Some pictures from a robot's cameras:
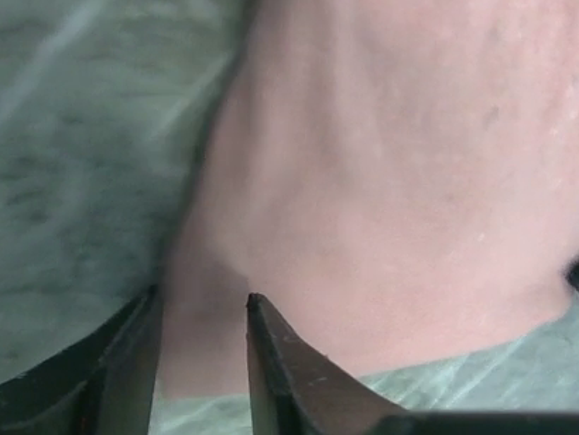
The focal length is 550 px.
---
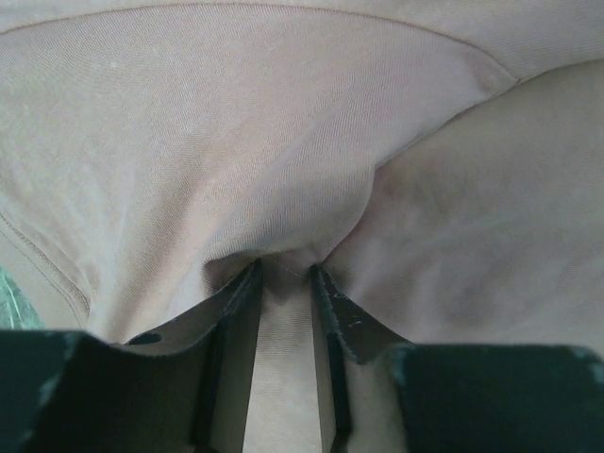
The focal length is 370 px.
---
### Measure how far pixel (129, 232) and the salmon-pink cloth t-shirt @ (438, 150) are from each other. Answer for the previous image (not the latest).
3.7 in

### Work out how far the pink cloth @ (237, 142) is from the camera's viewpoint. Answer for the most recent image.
5.3 in

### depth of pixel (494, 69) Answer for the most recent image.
4.2 in

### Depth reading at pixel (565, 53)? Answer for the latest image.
4.1 in

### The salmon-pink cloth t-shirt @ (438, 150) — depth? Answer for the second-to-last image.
6.7 in

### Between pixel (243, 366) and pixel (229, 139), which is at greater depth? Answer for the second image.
pixel (229, 139)

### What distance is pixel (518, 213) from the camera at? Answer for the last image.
5.0 in

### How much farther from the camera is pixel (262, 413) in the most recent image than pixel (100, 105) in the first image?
2.8 in

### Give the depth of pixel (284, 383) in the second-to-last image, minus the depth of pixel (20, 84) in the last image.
-2.6 in

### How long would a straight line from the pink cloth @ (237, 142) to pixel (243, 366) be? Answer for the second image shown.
3.0 in

